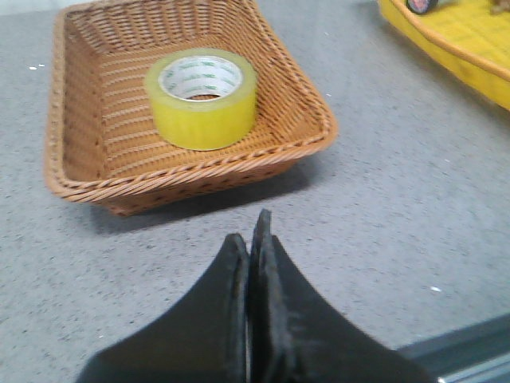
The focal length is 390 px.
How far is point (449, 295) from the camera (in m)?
0.301
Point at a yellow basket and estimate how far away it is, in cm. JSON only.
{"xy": [464, 37], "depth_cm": 54.8}
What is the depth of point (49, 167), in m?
0.303
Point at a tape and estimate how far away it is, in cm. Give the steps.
Position in the image: (195, 124)
Edge pixels: (149, 99), (256, 99)
Span in the image = 256 - 149 = 107 px
True span ≈ 10.2 cm
Depth = focal length * true span / span in the image = 390 * 10.2 / 107 = 37.2 cm
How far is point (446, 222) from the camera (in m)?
0.348
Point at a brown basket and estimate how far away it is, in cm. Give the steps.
Position in the image: (108, 159)
Edge pixels: (49, 107), (327, 107)
Span in the image = 327 - 49 = 278 px
True span ≈ 25.2 cm
Depth = focal length * true span / span in the image = 390 * 25.2 / 278 = 35.4 cm
